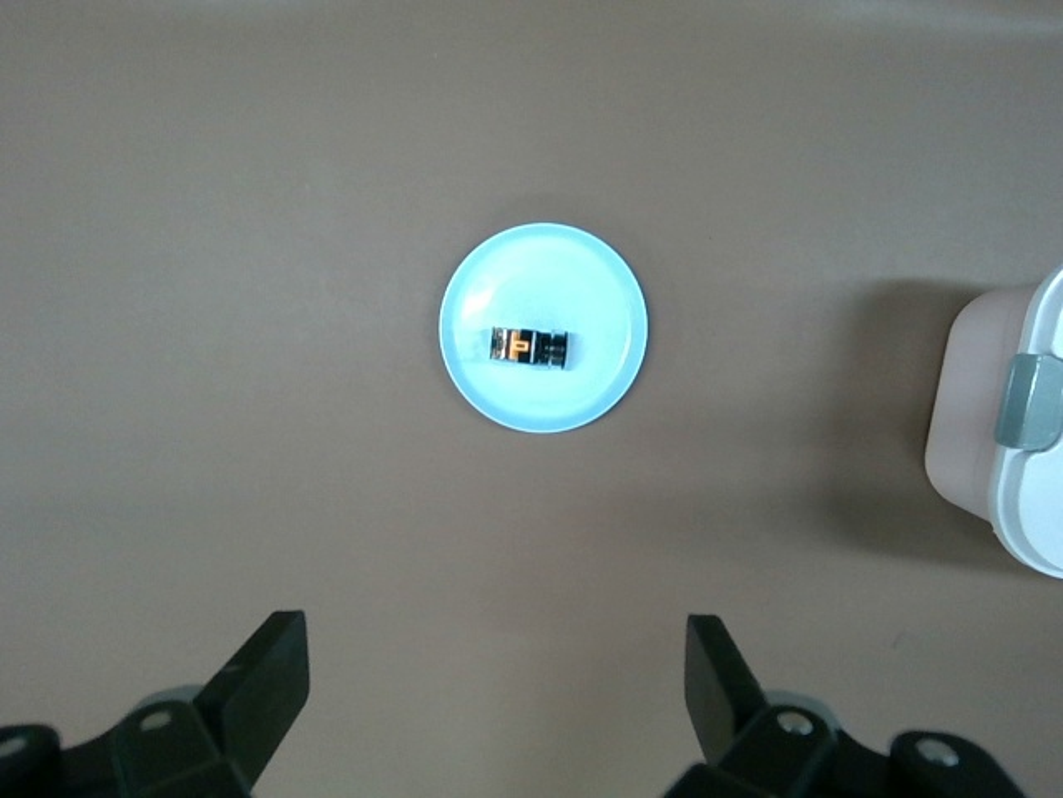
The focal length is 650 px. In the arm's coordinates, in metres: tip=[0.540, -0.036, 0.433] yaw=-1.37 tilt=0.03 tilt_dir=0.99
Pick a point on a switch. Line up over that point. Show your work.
Switch: at (529, 348)
Spot straight below the gripper: (538, 441)
Offset right in the image ≈ -0.005 m
Offset up in the image ≈ 0.087 m
Image right, in the arm's axes = (cos(yaw), sin(yaw)) = (cos(-1.37), sin(-1.37)) = (0.199, -0.980)
Image up, in the arm's axes = (-sin(yaw), cos(yaw)) = (0.980, 0.199)
Move = offset right × image right + offset up × image up = -0.005 × (0.199, -0.980) + 0.087 × (0.980, 0.199) = (0.084, 0.022) m
Goal = tip + move = (0.540, -0.036) + (0.084, 0.022) = (0.624, -0.014) m
Length of the move = √(0.084² + 0.022²) = 0.087 m
Lined up before moving (within 0.02 m)? 0.087 ≥ 0.02, so no
